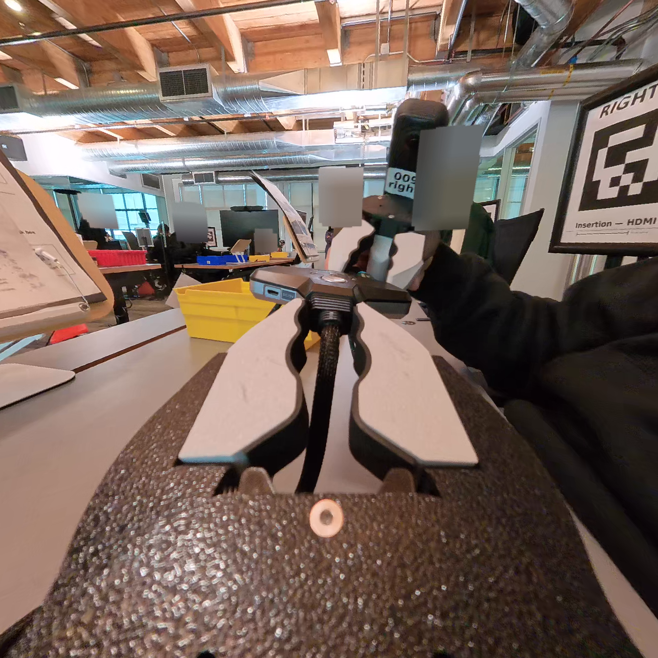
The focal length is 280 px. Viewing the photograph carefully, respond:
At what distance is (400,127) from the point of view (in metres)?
0.23

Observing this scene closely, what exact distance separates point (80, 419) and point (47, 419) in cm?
3.5

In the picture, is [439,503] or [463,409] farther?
[463,409]

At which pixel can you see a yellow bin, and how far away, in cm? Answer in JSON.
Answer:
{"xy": [221, 306], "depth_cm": 51.4}

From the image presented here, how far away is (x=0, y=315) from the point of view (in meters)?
0.29

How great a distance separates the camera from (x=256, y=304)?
1.593 ft

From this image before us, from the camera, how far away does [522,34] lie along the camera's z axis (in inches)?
112.56

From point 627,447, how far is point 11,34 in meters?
5.99

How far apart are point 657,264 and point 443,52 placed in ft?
14.62

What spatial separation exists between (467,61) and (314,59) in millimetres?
1879

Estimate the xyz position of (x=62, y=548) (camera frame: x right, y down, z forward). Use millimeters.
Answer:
(-166, 136, 172)

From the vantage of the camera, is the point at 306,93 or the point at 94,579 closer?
the point at 94,579

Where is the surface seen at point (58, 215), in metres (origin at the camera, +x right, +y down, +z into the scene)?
(-0.401, -0.169, 0.409)

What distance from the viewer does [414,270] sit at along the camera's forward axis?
0.22 meters

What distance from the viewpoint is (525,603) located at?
0.131 ft

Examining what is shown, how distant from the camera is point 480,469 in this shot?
6.1 cm

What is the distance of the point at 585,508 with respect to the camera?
184mm

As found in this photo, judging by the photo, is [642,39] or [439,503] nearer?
[439,503]
